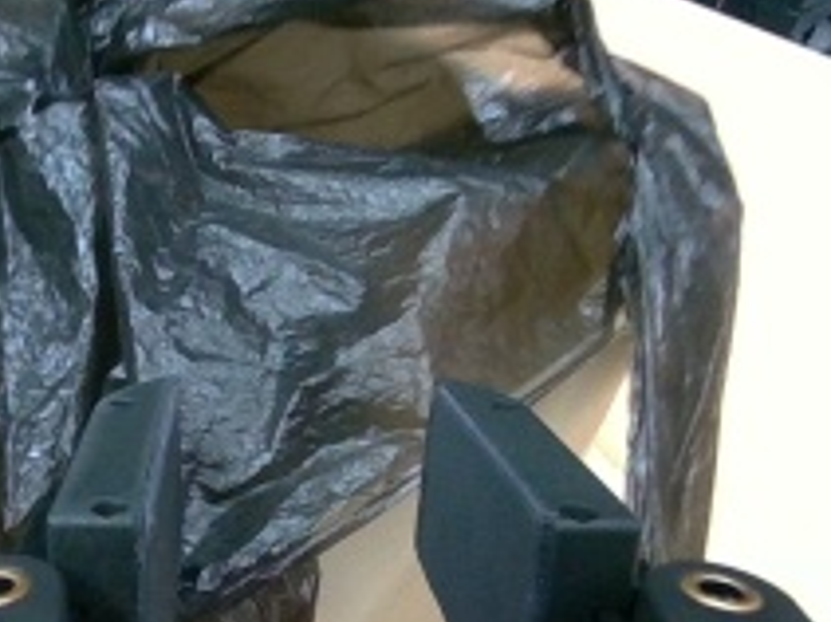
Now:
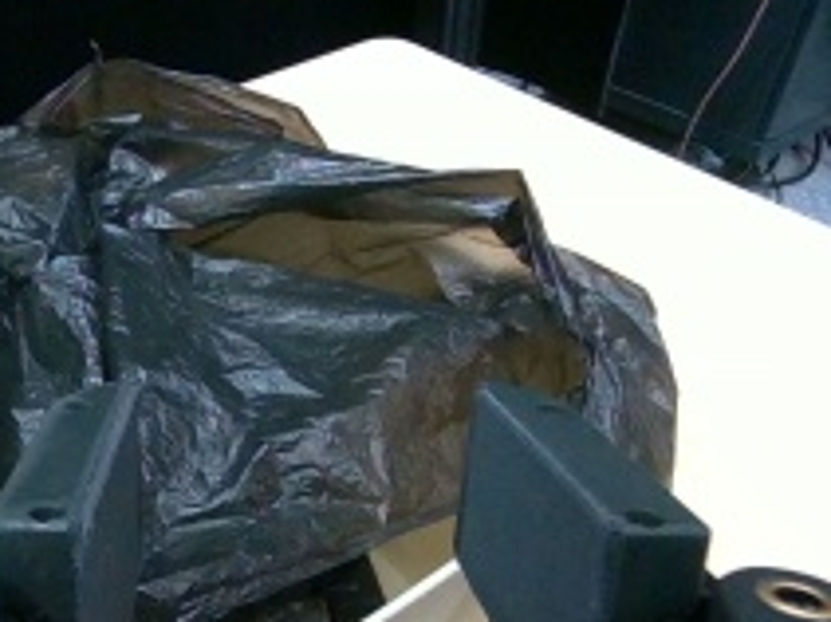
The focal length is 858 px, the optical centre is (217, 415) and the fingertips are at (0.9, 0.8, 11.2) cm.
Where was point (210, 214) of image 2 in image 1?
[219, 25]
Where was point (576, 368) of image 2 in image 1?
[631, 197]
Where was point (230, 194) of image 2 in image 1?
[241, 0]
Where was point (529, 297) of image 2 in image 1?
[574, 114]
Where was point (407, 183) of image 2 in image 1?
out of view
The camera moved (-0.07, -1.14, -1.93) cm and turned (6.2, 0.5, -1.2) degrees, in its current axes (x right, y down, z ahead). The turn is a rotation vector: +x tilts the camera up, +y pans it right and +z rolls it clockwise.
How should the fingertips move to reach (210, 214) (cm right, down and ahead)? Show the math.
Same point in image 1: (219, 25)
Lens distortion: small
Corrected for the turn = (219, 25) rotated by (-6.2, -0.5, 1.2) degrees = (218, 132)
Parallax in y = 132 − 214 = -82 px
Pixels from centre = 132 − 415 = -283 px
Depth = (focal length × move down − pixels from centre × move ahead) / parallax = (858 × (-1.14) − (-283) × (-1.93)) / (-82) = (-978.12 − 546.19) / (-82) = -1524.31 / (-82) = 18.6 cm
Right of the camera = (x − centre x) × depth / focal length = (210 − 217) × 18.6 / 858 = -0.2 cm
Down from the camera = (y − centre y) × depth / focal length = (214 − 415) × 18.6 / 858 = -4.4 cm
From the fingertips = (right, down, depth) − fingertips = (-0.2, -4.4, 18.6) − (0.9, 0.8, 11.2) = (-1.1, -5.2, 7.4) cm
Between the fingers? no
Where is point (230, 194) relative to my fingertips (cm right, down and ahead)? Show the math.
Same point in image 1: (241, 0)
Lens distortion: small
Corrected for the turn = (241, 0) rotated by (-6.2, -0.5, 1.2) degrees = (240, 110)
Parallax in y = 110 − 194 = -84 px
Pixels from centre = 110 − 415 = -305 px
Depth = (focal length × move down − pixels from centre × move ahead) / parallax = (858 × (-1.14) − (-305) × (-1.93)) / (-84) = (-978.12 − 588.65) / (-84) = -1566.77 / (-84) = 18.7 cm
Right of the camera = (x − centre x) × depth / focal length = (230 − 217) × 18.7 / 858 = 0.3 cm
Down from the camera = (y − centre y) × depth / focal length = (194 − 415) × 18.7 / 858 = -4.8 cm
From the fingertips = (right, down, depth) − fingertips = (0.3, -4.8, 18.7) − (0.9, 0.8, 11.2) = (-0.6, -5.6, 7.5) cm
Between the fingers? no
